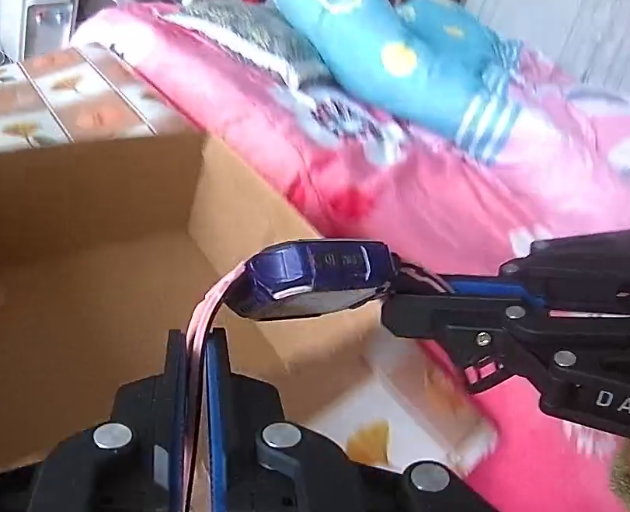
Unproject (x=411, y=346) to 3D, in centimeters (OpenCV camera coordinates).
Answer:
(9.1, 8.2, 43.2)

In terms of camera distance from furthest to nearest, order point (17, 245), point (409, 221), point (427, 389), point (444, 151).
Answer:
point (444, 151) > point (409, 221) > point (427, 389) > point (17, 245)

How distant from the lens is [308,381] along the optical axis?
0.373 metres

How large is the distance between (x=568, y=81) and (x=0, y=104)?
170.0 centimetres

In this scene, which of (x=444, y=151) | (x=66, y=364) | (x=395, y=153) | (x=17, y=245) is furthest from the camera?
(x=444, y=151)

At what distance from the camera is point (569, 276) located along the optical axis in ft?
0.584

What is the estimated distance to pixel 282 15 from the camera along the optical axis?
831mm

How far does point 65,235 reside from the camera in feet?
1.226

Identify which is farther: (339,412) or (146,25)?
(146,25)

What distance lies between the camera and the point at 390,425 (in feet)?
1.206

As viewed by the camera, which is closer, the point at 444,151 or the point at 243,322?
the point at 243,322

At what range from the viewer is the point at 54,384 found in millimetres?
280

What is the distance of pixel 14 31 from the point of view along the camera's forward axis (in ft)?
4.776

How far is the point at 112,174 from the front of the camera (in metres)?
0.368

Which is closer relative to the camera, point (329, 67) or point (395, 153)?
point (395, 153)

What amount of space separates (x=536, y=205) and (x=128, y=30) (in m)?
0.726

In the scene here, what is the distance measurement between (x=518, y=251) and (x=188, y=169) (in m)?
0.442

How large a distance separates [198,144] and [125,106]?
0.785ft

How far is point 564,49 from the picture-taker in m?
2.225

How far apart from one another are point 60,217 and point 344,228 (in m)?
0.293

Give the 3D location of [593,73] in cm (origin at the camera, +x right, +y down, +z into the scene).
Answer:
(159.2, -92.3, 216.0)

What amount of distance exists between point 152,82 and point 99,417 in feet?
1.760

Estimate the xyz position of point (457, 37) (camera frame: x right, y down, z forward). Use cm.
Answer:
(38.9, -53.2, 108.9)
